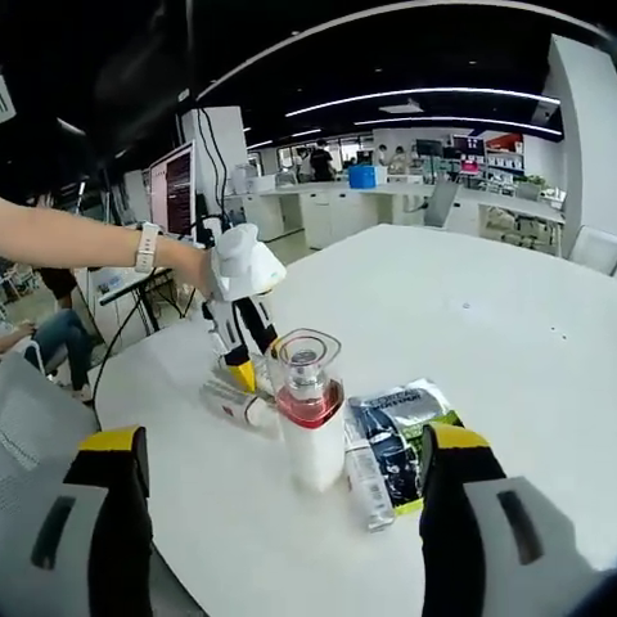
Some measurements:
Estimate the bottle at pixel (309, 391)'s real width, not how big it looks in the image. (Unit: mm) 40mm
Can you tell how far the bottle at pixel (309, 391) is from the camera? (Unit: mm) 156mm
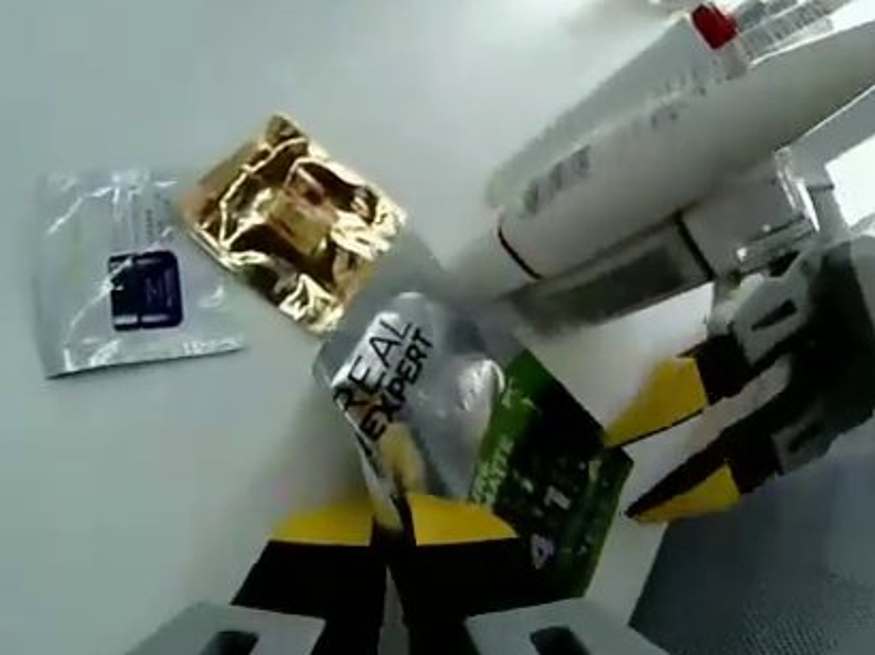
Estimate the gold sachet at pixel (280, 214)'s real width, not how big it looks in the image. (Unit: mm) 61mm
Can you tell how far the gold sachet at pixel (280, 214) is from the camera? (Unit: mm) 144mm
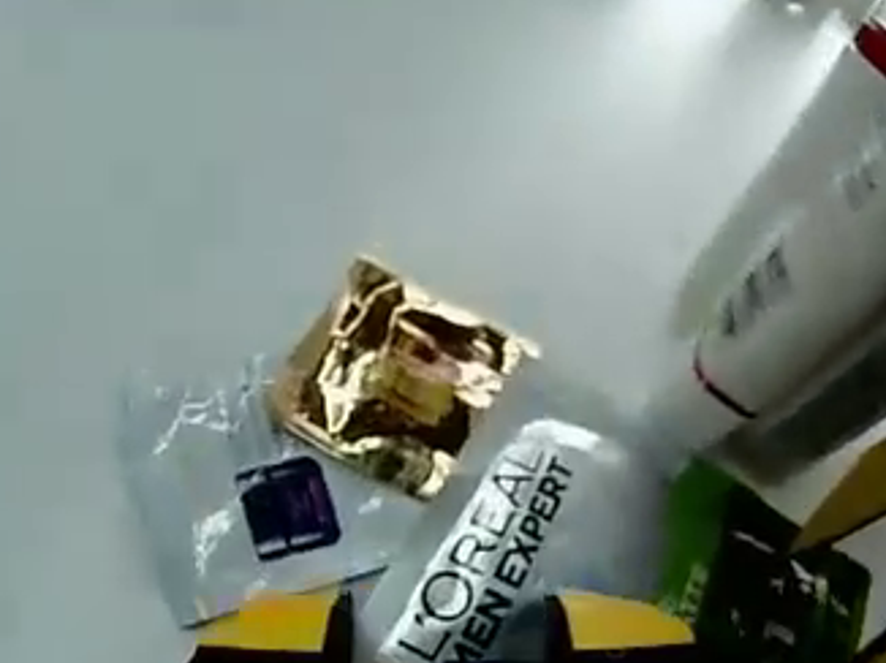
Can you tell how far the gold sachet at pixel (390, 381) is from the camera? (Unit: mm) 156mm
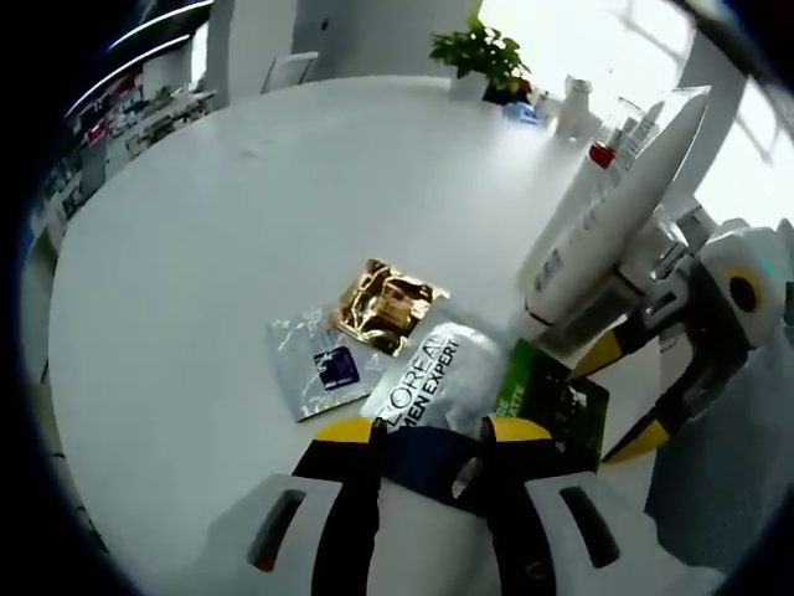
Can you tell how far the gold sachet at pixel (381, 307) is from the camera? (Unit: mm) 168mm
